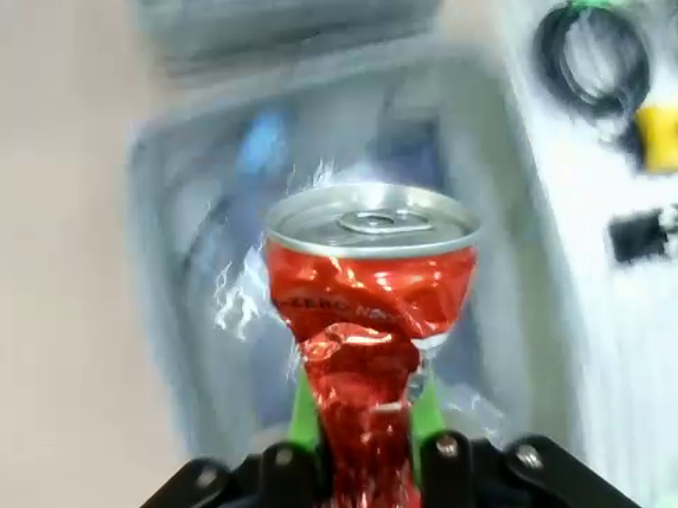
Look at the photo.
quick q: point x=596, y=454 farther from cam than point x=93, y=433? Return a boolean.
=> true
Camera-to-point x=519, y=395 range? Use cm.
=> approx. 32.6 centimeters
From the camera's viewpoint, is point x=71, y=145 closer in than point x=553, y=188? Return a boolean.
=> true
